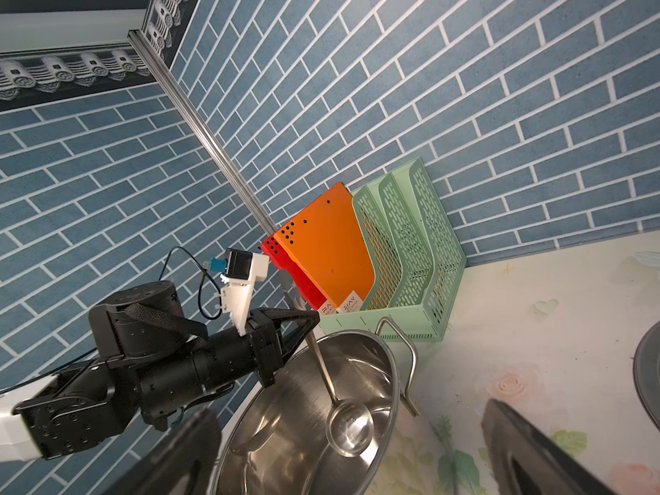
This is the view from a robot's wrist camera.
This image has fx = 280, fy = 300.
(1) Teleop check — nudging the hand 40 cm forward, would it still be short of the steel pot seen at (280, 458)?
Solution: nope
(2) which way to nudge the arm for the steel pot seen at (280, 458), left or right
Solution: left
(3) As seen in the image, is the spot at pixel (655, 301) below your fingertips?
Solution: nope
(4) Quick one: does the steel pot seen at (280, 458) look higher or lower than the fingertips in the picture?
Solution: lower
